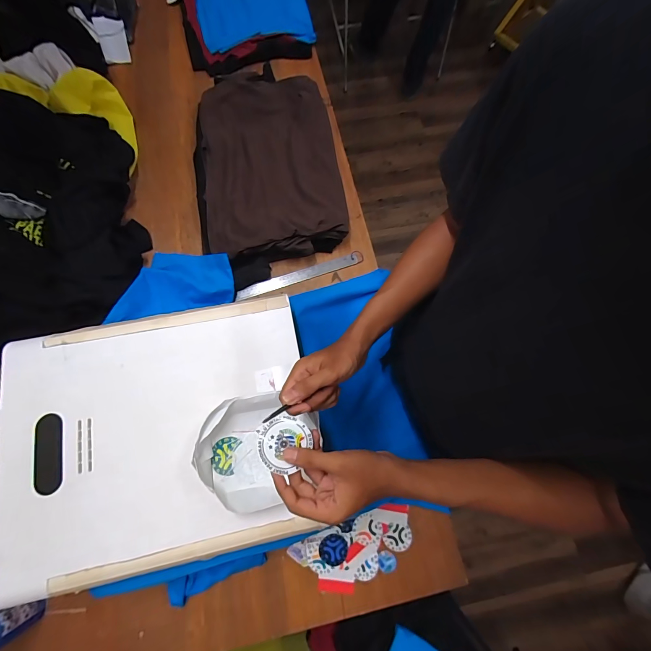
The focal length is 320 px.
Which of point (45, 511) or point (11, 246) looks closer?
point (45, 511)

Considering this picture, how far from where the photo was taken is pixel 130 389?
0.542 m

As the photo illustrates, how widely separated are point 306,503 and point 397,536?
1.286 feet

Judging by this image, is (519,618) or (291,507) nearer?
(291,507)

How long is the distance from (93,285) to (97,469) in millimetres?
369

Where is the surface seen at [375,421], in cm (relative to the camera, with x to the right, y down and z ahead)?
(10.6, 20.3, 67.6)

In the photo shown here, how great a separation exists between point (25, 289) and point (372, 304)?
2.372 ft

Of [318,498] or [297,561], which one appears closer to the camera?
[318,498]

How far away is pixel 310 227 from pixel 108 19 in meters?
0.928

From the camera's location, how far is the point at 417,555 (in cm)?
63.8

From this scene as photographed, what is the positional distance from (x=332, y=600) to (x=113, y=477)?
456mm

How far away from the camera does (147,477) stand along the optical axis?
50.8 cm

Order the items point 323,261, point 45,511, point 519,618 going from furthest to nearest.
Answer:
point 519,618, point 323,261, point 45,511

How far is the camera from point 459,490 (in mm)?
360

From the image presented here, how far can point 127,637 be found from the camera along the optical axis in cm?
58.4

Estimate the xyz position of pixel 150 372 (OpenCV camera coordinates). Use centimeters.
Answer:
(-30.3, 8.2, 55.3)

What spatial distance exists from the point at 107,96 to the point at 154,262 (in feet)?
1.564

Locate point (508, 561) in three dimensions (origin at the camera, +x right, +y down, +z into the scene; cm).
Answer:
(74.4, 96.1, 129.7)

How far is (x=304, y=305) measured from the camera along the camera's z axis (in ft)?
2.220

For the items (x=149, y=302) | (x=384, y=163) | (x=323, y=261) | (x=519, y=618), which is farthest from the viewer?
(x=384, y=163)

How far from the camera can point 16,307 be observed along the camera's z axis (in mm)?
671

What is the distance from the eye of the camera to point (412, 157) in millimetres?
1858

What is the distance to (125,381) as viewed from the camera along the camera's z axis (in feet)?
1.786
